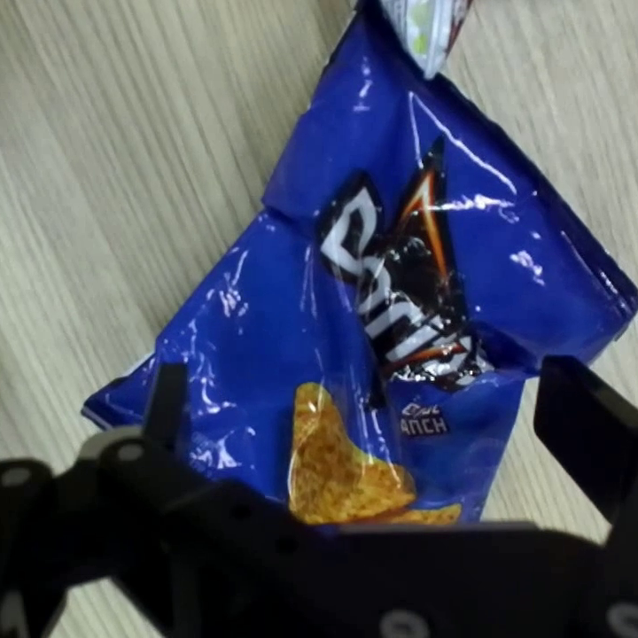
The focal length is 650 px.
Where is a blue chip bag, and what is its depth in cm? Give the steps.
Pixel: (416, 273)
Edge pixels: (251, 224), (517, 409)
Span in the image = sqrt((517 - 251)^2 + (409 - 224)^2) = 324 px
Physical span ≈ 8.6 cm
Depth = focal length * physical span / span in the image = 650 * 8.6 / 324 = 17.3 cm
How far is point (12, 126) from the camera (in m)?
0.199
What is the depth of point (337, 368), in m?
0.168
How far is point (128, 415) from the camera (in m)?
0.182
